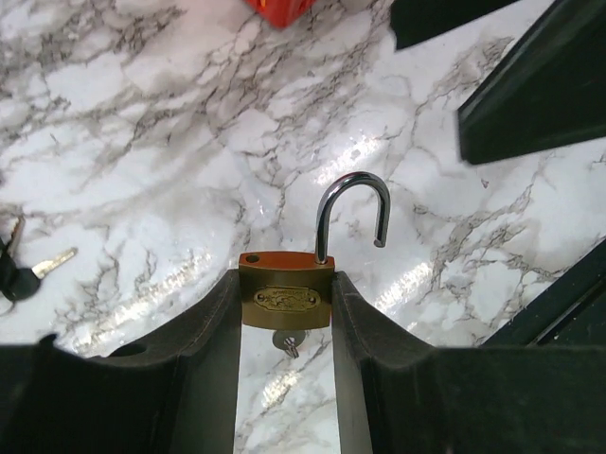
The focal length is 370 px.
Question: Tell me how far into the scene the point at 182,236 sits, measured from the camera. A rough figure will do. Say it as you would aloud.
Answer: Twenty-nine centimetres

Question: depth of the point at 194,176 relative to the point at 368,360, how much more
A rough figure will do. Say it as you would aloud.
Answer: Twenty-three centimetres

Question: what depth is the point at 208,78 at
A rough figure will do. Say it as you would aloud.
Answer: Thirty-one centimetres

